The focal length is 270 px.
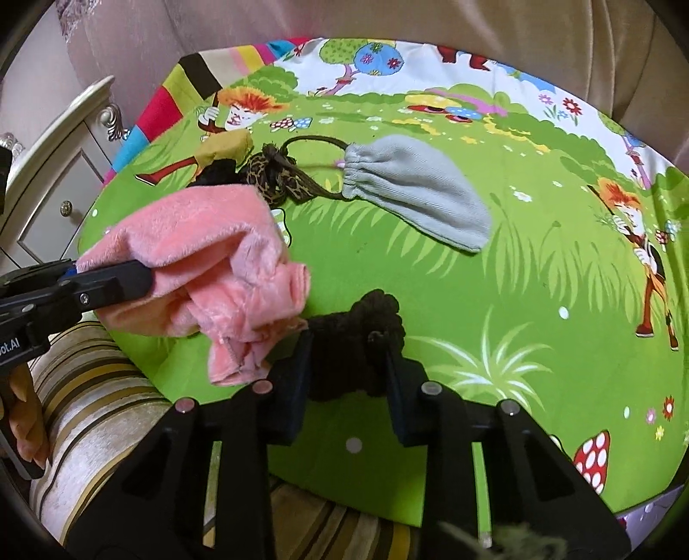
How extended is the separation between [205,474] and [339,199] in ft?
0.703

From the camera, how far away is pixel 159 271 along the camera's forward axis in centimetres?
9.7

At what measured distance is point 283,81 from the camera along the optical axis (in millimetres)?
400

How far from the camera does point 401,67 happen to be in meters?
0.396

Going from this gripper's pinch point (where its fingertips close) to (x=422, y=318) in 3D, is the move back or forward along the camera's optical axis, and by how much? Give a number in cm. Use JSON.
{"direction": "forward", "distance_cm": 3.5}

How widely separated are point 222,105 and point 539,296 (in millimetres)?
471

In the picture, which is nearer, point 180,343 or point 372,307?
point 372,307

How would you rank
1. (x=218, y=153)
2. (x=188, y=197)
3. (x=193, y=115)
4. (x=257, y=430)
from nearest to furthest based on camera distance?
1. (x=257, y=430)
2. (x=188, y=197)
3. (x=218, y=153)
4. (x=193, y=115)

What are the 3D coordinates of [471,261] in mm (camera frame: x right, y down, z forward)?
(92, -5, 183)

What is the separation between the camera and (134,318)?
0.349ft

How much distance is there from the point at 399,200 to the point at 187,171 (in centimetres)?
27.5

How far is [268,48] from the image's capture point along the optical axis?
38.1cm

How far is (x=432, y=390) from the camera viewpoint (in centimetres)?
7.3

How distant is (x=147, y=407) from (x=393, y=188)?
249 mm

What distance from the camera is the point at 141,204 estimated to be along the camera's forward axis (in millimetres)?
244

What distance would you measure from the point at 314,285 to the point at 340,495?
141mm

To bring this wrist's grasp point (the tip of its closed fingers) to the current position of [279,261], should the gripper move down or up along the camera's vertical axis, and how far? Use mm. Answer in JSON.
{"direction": "up", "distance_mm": 39}

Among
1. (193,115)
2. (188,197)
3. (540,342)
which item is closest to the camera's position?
(188,197)

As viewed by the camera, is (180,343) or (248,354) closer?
(248,354)

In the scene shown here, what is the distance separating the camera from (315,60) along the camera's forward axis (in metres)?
0.427

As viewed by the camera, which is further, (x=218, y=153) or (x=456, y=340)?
(x=218, y=153)

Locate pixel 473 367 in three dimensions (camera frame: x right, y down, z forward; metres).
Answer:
(0.078, 0.062, 0.144)

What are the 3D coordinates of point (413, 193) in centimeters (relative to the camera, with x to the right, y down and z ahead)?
(5.0, -5.8, 19.6)

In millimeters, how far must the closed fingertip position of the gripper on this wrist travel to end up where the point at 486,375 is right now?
91

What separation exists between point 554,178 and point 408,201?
21.0 centimetres

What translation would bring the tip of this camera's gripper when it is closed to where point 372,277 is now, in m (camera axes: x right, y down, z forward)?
(0.016, -0.030, 0.054)

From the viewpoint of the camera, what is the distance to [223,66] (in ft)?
1.030
